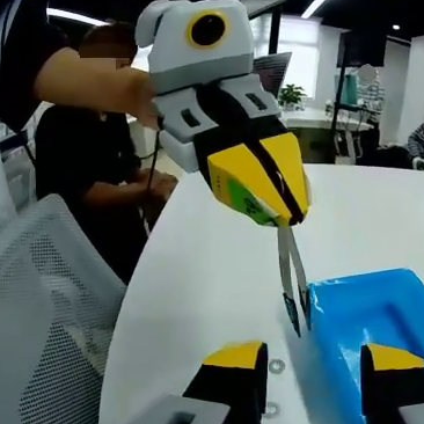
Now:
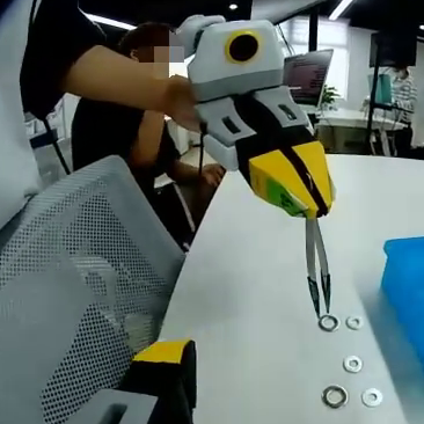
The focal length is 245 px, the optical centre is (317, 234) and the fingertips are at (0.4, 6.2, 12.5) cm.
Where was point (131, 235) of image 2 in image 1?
[74, 271]
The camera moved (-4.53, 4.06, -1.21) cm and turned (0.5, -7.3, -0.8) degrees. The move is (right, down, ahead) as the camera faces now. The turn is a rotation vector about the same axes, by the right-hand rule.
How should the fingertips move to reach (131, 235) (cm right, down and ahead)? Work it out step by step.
Same point in image 1: (74, 271)
Lens distortion: too large to triangulate
Depth: about 22.3 cm
Right of the camera: about -21.4 cm
Down from the camera: about 0.1 cm
Offset = (right, down, depth) - fingertips = (-21.4, 0.1, 22.3) - (0.4, 6.2, 12.5) = (-21.8, -6.1, 9.8) cm
If I closed now, would that point be between the fingertips? no
